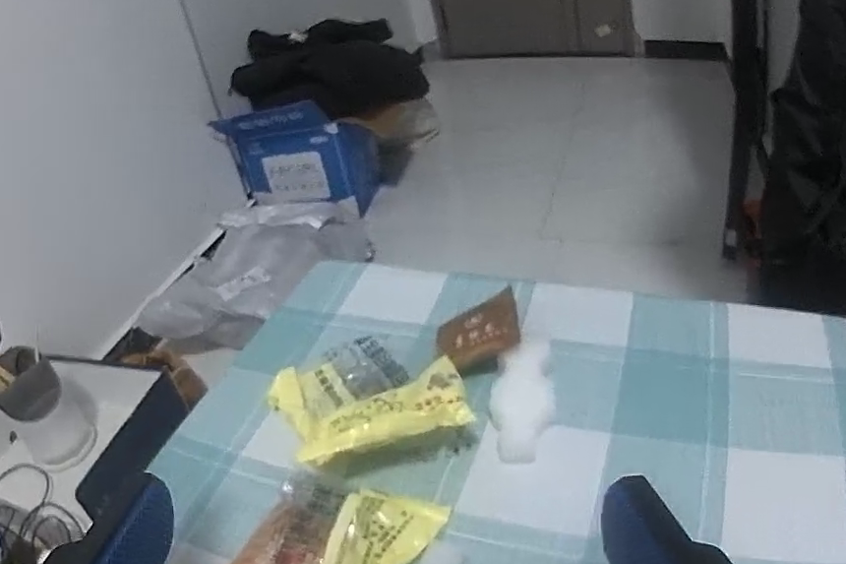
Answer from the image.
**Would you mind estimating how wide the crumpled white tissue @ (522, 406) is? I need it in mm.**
40

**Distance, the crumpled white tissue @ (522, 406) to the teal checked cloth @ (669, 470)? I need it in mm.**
93

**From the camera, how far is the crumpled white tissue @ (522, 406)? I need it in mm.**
338

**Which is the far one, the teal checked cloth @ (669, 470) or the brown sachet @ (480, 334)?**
brown sachet

